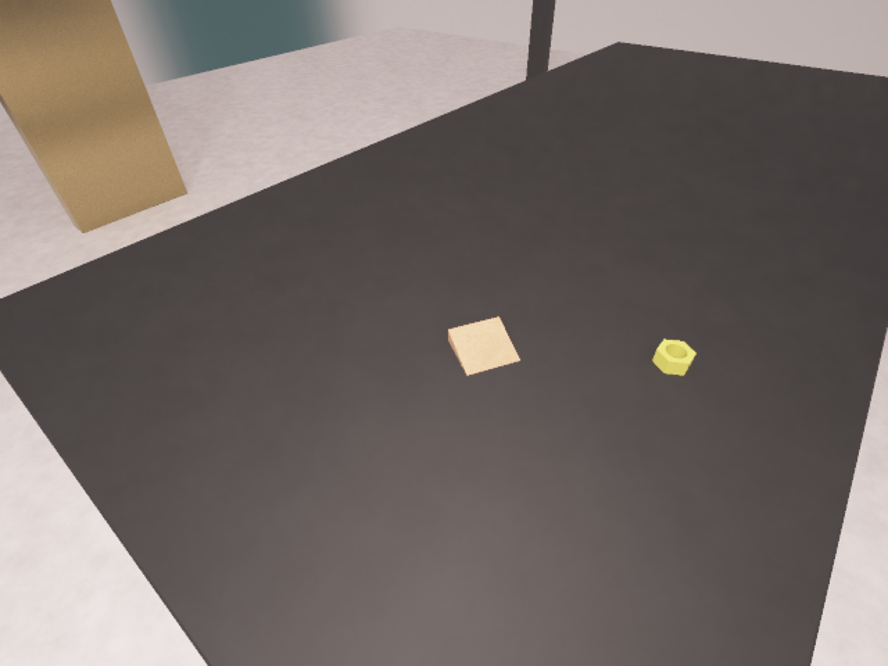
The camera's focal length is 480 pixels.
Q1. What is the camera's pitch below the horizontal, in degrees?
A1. about 42 degrees

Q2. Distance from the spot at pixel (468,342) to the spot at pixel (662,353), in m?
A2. about 0.193 metres

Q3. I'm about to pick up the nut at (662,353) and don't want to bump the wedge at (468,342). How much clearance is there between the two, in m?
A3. about 0.134 metres

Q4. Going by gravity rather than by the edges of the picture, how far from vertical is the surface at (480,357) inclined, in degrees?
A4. about 74 degrees

